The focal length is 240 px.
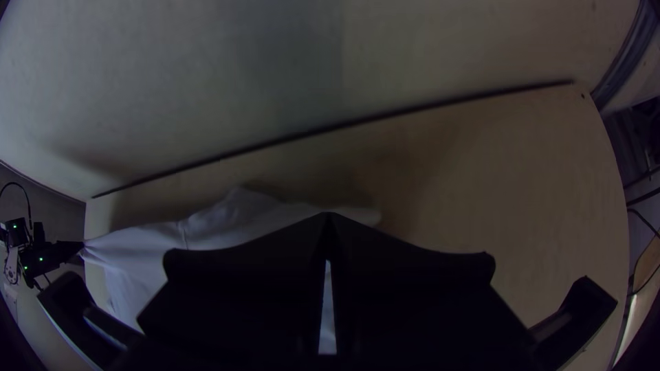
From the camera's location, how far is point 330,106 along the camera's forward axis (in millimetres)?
226

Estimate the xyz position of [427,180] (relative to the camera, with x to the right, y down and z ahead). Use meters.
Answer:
(0.090, 0.021, 0.200)

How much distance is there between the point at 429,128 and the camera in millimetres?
217

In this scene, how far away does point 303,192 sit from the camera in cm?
23.5

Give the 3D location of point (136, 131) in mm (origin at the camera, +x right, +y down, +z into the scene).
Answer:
(-243, -32, 225)

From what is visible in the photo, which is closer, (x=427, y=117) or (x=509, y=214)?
(x=509, y=214)

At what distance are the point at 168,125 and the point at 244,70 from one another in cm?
13.1

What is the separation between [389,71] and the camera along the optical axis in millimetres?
188

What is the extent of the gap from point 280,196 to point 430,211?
0.149 meters

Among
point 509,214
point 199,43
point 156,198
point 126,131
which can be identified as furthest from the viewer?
point 156,198

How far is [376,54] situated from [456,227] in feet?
0.523

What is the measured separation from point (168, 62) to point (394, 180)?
0.737 ft

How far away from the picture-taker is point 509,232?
0.518 ft

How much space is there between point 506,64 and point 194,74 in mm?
289

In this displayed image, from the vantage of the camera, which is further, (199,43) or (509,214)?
(509,214)

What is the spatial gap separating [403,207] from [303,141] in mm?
126

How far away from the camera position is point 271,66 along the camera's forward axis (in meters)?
0.175

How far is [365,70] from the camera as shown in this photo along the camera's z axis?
0.187 metres

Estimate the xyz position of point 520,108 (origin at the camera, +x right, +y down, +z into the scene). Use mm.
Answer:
(206, -53, 189)

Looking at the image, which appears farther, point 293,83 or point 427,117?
point 427,117

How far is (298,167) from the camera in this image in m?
0.246

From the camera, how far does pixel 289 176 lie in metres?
0.245

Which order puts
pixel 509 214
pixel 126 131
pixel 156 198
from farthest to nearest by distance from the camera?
pixel 156 198 > pixel 126 131 > pixel 509 214
